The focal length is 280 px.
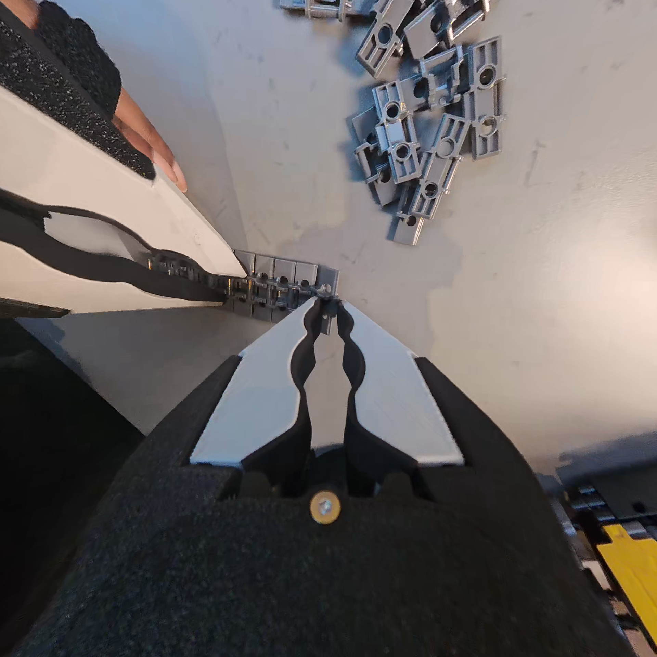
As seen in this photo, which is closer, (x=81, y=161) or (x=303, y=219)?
(x=81, y=161)

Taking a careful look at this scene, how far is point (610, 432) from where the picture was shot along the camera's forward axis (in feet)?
0.540

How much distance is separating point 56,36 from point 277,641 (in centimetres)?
15.3

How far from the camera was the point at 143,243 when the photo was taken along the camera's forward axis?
105 millimetres

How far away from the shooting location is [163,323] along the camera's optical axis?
0.181 meters

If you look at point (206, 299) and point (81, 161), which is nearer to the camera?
point (81, 161)

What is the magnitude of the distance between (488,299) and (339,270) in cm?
8.0

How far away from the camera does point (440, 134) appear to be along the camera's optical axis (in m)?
0.110

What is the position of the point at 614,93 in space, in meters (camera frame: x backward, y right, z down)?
(-0.106, 0.110, -0.090)

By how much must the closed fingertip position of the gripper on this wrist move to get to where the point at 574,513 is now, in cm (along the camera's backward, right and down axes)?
(-2.0, 15.4, 13.0)

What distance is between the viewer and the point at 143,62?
12.4 centimetres

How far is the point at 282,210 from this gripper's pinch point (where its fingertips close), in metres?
0.053

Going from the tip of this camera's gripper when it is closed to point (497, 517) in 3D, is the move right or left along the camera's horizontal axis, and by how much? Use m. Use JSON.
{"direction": "right", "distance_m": 0.033}

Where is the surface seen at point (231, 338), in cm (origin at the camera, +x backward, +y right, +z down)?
(-17.8, -6.3, 0.6)

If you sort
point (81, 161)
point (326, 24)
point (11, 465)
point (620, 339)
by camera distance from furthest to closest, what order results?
point (11, 465) > point (620, 339) > point (326, 24) > point (81, 161)

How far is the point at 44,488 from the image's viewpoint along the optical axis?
0.177 meters

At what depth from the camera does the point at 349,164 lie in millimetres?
129

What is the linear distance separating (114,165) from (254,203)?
6.6cm

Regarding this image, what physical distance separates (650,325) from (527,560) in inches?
6.31

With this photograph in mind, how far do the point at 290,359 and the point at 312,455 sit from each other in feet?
0.474

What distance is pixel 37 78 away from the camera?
0.066 m

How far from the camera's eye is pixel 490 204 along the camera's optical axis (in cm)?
12.7

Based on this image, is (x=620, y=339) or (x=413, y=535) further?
(x=620, y=339)

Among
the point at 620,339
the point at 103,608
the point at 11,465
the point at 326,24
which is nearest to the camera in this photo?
the point at 103,608

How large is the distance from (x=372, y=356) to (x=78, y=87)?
111mm

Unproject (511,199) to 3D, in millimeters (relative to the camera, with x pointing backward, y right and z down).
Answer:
(-125, 83, -59)

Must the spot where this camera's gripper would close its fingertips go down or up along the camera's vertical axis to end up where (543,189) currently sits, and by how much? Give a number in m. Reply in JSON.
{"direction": "up", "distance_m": 0.047}
